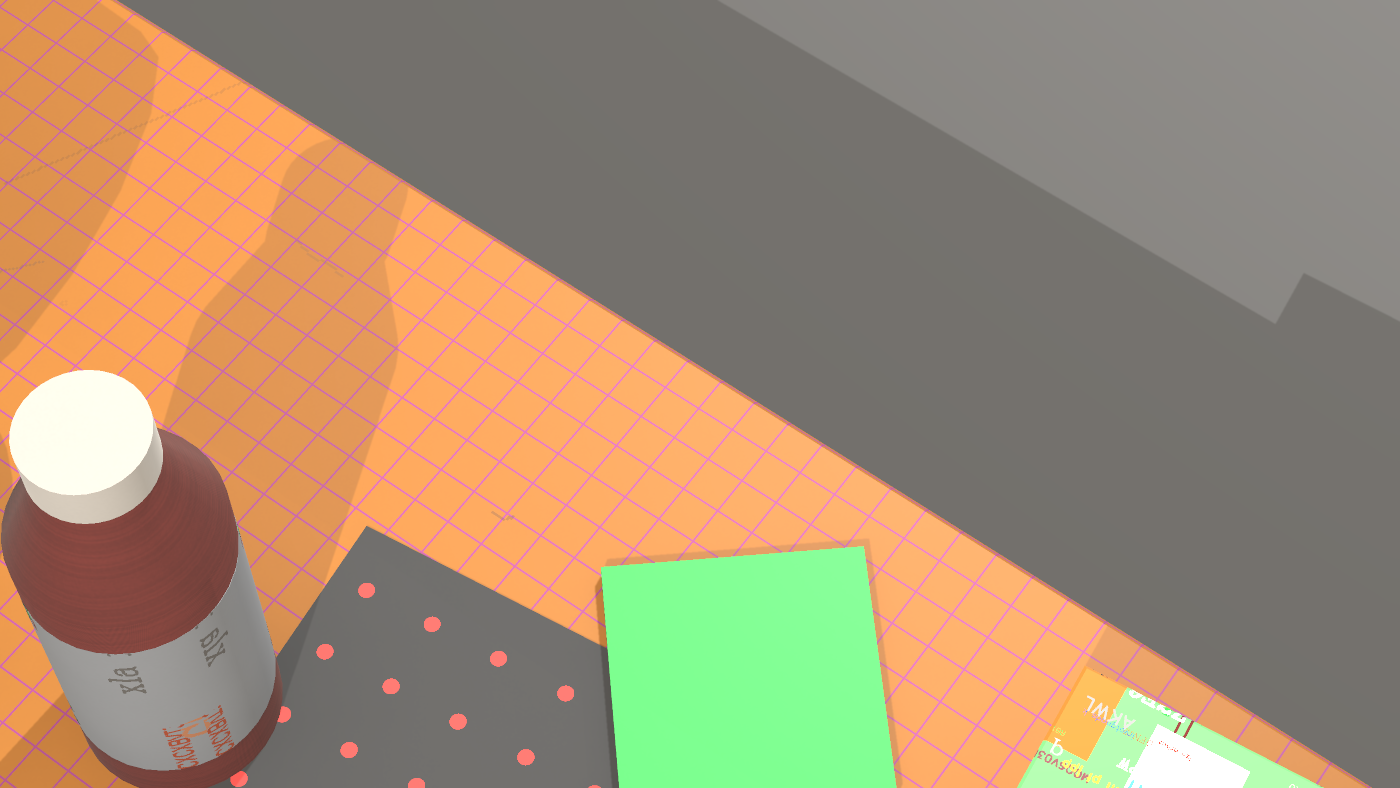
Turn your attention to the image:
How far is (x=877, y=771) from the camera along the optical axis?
0.698 meters

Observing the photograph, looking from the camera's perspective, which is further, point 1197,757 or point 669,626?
point 669,626

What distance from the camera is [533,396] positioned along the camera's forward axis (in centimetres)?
75.5

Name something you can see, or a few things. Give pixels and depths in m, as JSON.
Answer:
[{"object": "bottle", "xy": [138, 585], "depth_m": 0.609}]

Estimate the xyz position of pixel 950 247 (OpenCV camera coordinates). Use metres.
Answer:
(0.104, -0.061, 1.172)

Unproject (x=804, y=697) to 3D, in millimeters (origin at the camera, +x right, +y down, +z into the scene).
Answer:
(26, 76, 707)

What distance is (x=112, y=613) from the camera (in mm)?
612

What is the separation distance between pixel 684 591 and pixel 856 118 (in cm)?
45.7

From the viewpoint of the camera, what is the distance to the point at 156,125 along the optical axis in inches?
31.43

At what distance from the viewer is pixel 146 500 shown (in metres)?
0.601

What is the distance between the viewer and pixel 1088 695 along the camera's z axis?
0.633 m

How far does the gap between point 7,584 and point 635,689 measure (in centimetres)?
16.5

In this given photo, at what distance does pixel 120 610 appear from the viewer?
0.612 meters

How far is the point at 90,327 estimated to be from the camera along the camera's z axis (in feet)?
2.510

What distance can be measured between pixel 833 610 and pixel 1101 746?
4.35 inches

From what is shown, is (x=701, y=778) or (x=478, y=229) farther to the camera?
(x=478, y=229)

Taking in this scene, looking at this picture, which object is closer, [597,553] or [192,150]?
[597,553]

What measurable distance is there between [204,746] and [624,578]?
11.6cm
